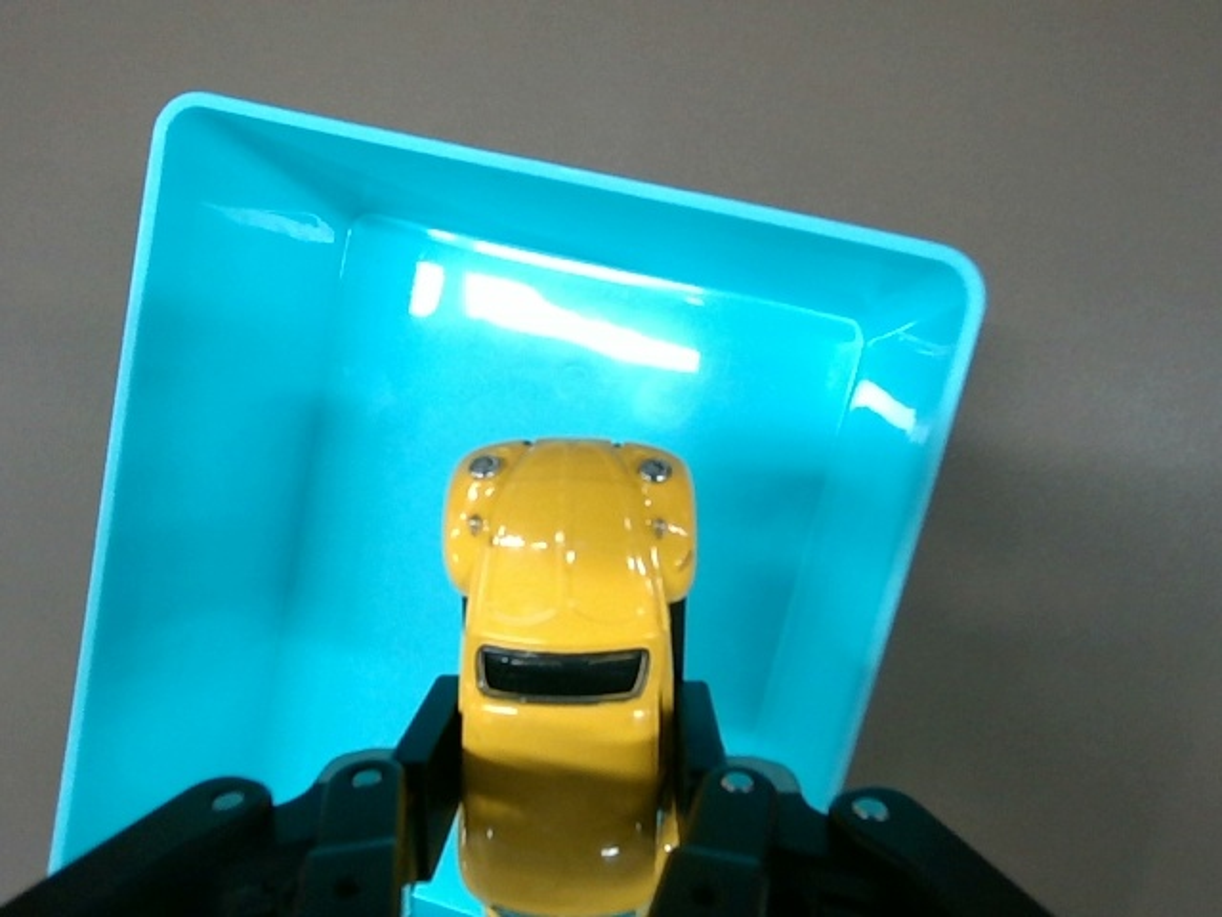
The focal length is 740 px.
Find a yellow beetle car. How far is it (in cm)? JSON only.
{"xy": [569, 533], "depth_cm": 12.9}
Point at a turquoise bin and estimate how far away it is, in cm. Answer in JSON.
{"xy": [367, 304], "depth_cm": 31.6}
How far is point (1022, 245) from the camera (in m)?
0.280
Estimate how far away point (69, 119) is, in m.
0.326
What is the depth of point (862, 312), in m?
0.275
